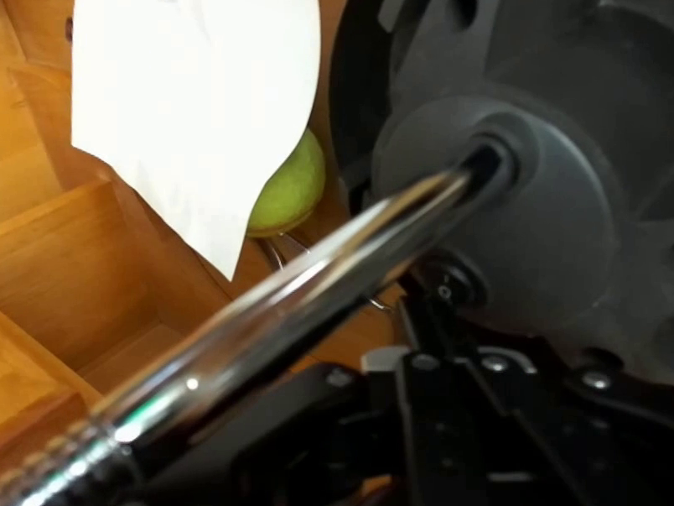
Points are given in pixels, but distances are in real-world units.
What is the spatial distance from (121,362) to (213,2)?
334 mm

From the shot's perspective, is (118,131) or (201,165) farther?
(118,131)

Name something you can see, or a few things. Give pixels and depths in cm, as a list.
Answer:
- green ball (292, 188): 28.7 cm
- small black rocker button (452, 286): 16.8 cm
- stem (287, 302): 10.1 cm

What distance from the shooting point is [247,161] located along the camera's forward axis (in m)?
0.265

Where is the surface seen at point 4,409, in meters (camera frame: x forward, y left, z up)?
(0.247, 0.138, -0.065)

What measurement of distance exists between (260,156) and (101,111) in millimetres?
171

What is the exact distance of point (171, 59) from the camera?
0.323 meters

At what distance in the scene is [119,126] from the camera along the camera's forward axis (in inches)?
14.40

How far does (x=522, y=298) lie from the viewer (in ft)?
0.523

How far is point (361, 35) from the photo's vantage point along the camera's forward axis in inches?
7.28

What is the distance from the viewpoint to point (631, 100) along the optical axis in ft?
0.486

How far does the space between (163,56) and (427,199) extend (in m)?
0.252

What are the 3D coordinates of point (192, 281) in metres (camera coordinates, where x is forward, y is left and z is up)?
(0.469, 0.112, -0.022)

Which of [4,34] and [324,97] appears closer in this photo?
[324,97]

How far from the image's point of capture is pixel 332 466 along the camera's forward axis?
122 mm

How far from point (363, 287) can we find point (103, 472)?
0.171 ft

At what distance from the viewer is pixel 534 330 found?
0.547ft

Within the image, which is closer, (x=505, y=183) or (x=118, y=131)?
(x=505, y=183)
